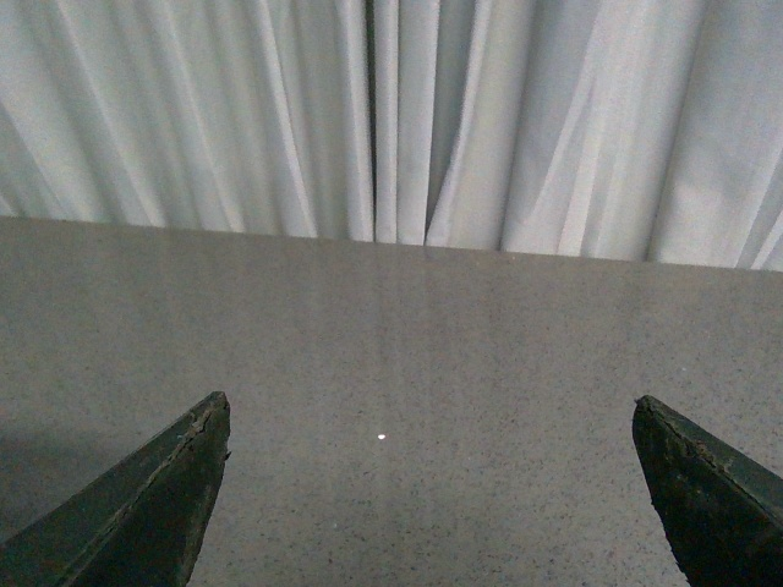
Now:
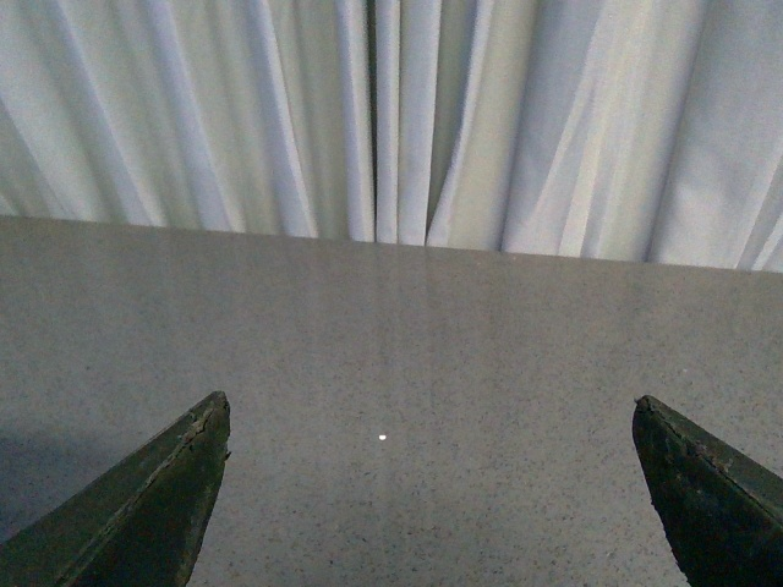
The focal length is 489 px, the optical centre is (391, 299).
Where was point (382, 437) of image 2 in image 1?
[381, 436]
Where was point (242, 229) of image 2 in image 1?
[242, 229]
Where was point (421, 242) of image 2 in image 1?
[420, 242]
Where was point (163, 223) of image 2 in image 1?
[162, 223]
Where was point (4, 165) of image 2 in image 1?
[3, 166]
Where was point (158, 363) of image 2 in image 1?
[157, 363]
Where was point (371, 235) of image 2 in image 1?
[370, 235]
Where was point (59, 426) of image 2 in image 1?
[58, 426]
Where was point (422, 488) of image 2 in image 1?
[421, 487]
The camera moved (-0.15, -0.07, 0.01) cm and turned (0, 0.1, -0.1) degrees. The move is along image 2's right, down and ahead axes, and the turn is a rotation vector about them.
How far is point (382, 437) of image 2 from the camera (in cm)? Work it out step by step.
Match in image 1: (381, 436)
Lens distortion: small
Without the rotation = (381, 436) rotated by (0, -0.1, 0.1) degrees = (380, 436)
Shift in x = 380 - 382 = -2 px, too small to triangulate
Estimated depth ≈ 39.2 cm
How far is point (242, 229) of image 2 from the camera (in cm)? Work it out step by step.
Match in image 1: (242, 229)
Lens distortion: small
Without the rotation = (242, 229) rotated by (0, -0.1, 0.1) degrees = (241, 229)
Shift in x = 241 - 242 = -1 px, too small to triangulate
Estimated depth ≈ 75.8 cm
